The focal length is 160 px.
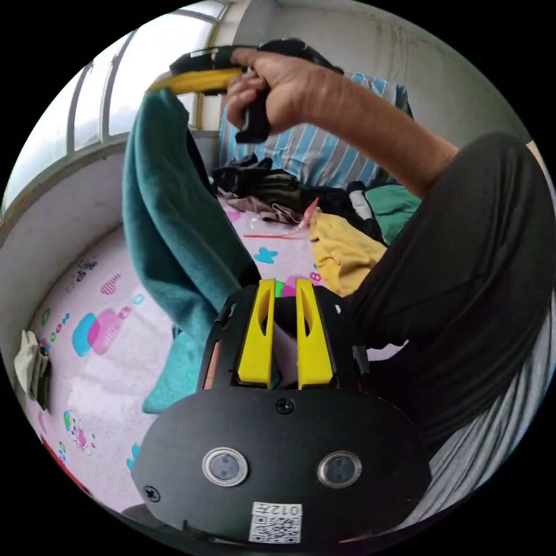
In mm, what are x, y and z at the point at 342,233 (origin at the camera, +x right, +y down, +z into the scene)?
(289, -230, 700)

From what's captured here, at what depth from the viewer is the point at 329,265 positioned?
581mm

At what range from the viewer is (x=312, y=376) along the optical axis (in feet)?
0.206

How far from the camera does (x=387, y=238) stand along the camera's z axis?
0.735 m

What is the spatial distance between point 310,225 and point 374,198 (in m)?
0.435

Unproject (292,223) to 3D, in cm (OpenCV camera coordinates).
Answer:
(6.8, -31.1, 81.6)

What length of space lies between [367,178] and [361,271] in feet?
2.750

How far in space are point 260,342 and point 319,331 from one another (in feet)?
0.102

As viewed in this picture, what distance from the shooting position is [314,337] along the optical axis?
7.9 cm

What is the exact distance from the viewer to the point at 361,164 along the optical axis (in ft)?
2.755

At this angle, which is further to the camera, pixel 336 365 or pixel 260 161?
pixel 260 161

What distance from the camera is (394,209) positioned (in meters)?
0.722

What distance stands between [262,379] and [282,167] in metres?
1.298

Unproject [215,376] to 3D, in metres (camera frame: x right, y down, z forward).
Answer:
(-0.028, 0.040, 0.061)

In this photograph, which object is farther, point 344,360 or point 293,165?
point 293,165

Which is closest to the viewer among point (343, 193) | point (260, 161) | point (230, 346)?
point (230, 346)

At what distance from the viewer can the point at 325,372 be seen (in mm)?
64

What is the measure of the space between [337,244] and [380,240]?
36.0 cm

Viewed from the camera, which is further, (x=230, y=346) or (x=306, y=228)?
(x=306, y=228)

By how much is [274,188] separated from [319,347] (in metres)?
0.929

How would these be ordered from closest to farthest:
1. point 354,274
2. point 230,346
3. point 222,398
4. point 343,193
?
point 222,398 → point 230,346 → point 354,274 → point 343,193

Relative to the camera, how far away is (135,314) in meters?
0.392

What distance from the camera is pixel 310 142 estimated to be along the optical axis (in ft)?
2.752
